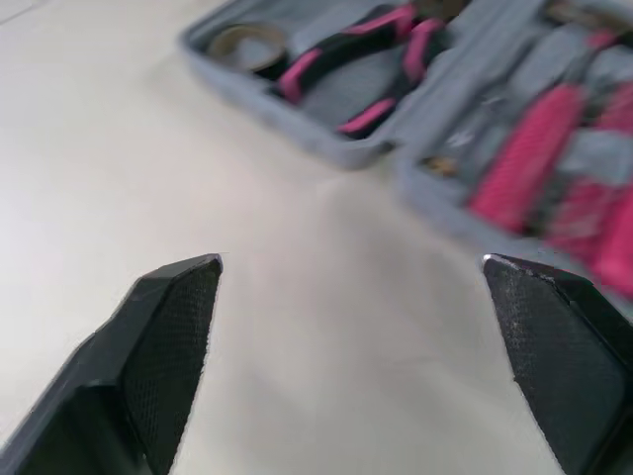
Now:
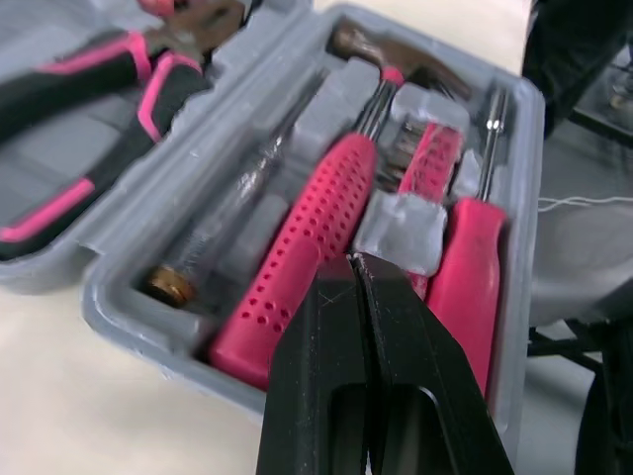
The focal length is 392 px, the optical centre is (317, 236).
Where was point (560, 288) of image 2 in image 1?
out of view
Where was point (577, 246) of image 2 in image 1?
out of view
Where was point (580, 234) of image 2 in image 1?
out of view
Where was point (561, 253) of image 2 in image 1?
out of view
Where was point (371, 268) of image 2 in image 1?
on the gripper
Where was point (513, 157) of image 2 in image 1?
out of view
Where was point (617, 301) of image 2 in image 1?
out of view
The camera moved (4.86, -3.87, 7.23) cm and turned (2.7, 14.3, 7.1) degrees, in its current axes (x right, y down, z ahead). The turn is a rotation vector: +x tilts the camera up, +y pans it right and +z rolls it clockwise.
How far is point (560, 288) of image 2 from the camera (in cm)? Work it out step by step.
Match in image 1: out of view, so can't triangulate
Depth by eye ≈ 26.8 cm
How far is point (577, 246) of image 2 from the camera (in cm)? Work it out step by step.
Match in image 1: out of view, so can't triangulate
Depth by eye ≈ 27.0 cm
